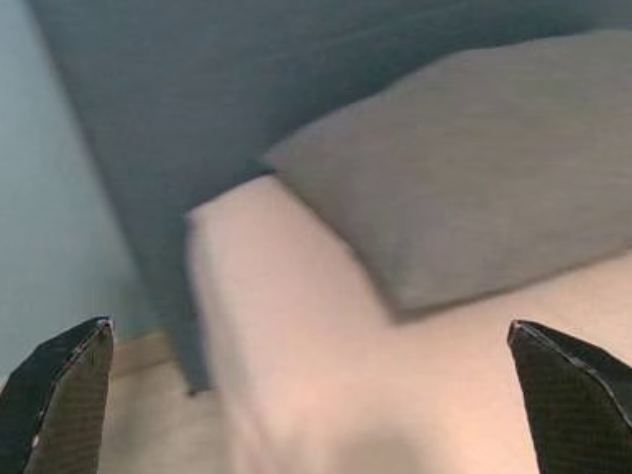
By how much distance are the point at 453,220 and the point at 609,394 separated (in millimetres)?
367

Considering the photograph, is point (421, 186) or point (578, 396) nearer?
point (578, 396)

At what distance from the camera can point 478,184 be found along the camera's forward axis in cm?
46.5

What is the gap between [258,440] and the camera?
1.437ft

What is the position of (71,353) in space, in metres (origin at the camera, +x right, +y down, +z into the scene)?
(-0.033, 0.016, 0.090)

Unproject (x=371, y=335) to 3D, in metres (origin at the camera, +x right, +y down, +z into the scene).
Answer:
(0.040, 0.072, 0.494)

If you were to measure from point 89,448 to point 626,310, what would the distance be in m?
0.468

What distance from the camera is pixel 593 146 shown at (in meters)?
0.482

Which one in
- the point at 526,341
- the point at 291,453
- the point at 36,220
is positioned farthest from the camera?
the point at 36,220

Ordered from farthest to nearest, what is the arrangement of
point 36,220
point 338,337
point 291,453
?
point 36,220 → point 338,337 → point 291,453

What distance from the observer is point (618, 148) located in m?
0.481

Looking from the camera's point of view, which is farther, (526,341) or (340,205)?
(340,205)

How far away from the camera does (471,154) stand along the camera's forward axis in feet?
1.582

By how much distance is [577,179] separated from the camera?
46.6 cm

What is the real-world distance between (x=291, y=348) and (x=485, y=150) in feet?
0.644

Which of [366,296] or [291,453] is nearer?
[291,453]

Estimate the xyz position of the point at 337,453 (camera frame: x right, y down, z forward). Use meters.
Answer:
(0.013, 0.136, 0.423)

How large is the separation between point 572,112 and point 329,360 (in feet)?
0.820

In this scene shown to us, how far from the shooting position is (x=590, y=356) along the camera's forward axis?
97mm

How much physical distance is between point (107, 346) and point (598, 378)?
0.069 meters

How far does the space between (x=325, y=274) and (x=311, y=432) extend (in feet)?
0.485

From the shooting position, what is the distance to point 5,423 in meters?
0.076

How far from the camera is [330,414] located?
1.463 ft
